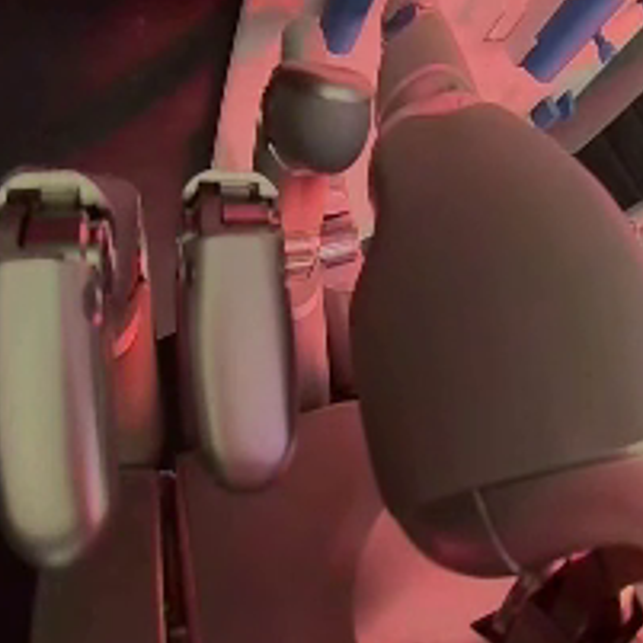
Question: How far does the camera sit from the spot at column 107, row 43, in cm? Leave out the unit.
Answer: 10.7

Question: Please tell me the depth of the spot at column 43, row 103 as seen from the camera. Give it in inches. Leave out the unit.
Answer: 4.6

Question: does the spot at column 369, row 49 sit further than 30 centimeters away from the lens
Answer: No.

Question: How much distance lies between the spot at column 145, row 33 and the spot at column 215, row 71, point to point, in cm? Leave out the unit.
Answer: 3.1

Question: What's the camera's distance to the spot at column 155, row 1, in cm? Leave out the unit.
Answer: 10.2

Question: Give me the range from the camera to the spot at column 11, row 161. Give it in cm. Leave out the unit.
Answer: 13.0

